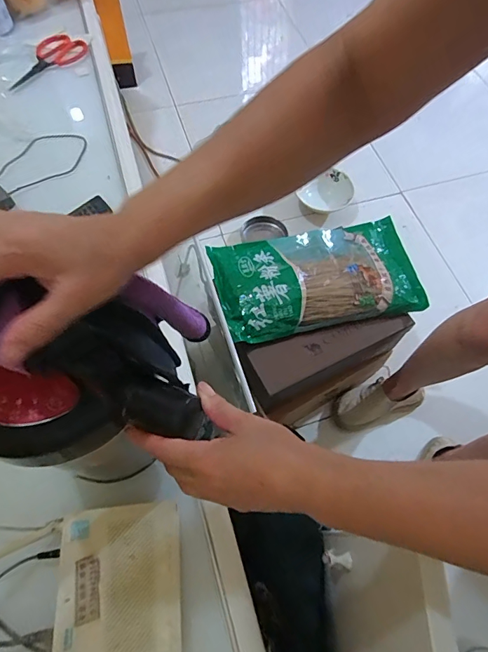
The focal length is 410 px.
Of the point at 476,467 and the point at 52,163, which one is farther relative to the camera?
the point at 52,163

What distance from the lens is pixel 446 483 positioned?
237 millimetres

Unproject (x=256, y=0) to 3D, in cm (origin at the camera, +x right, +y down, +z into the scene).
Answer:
(6.3, -146.5, 184.8)

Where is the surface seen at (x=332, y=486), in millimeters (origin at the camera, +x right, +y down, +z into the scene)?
(57, 102, 261)

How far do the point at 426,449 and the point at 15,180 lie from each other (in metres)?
0.903

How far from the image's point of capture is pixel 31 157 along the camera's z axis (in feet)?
2.285

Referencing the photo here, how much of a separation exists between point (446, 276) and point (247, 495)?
97.0 centimetres

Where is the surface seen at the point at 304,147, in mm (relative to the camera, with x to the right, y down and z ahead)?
(42, -121, 279)

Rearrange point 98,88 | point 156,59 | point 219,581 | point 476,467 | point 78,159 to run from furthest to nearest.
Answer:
point 156,59 → point 98,88 → point 78,159 → point 219,581 → point 476,467

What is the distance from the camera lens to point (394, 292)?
735 millimetres

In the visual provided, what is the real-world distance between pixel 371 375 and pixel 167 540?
60.9cm

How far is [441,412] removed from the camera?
0.860 meters

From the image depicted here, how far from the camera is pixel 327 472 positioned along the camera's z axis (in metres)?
0.265

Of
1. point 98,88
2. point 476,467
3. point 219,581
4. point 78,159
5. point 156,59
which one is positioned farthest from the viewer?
point 156,59

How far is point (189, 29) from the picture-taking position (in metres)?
1.650

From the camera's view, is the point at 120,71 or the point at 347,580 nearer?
the point at 347,580

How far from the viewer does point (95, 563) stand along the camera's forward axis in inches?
16.89

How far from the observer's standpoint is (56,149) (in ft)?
2.327

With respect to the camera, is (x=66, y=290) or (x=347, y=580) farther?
(x=347, y=580)

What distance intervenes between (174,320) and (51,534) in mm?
287

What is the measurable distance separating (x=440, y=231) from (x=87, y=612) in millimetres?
1159

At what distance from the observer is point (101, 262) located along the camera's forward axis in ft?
0.820

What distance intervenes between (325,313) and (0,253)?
0.565 meters
